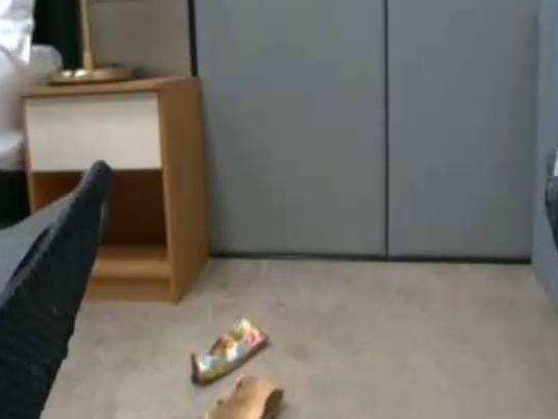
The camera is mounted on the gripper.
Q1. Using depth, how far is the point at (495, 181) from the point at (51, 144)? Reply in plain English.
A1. The distance from the point at (495, 181) to the point at (51, 144) is 1.19 metres.

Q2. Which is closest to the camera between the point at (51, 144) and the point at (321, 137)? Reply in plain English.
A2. In the depth comparison of the point at (51, 144) and the point at (321, 137), the closer one is the point at (51, 144).

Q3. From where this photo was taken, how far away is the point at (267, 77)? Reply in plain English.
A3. The distance between the lens and the point at (267, 77) is 1.49 metres.

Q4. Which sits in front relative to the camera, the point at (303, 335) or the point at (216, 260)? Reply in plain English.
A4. In the comparison between the point at (303, 335) and the point at (216, 260), the closer to the camera is the point at (303, 335).

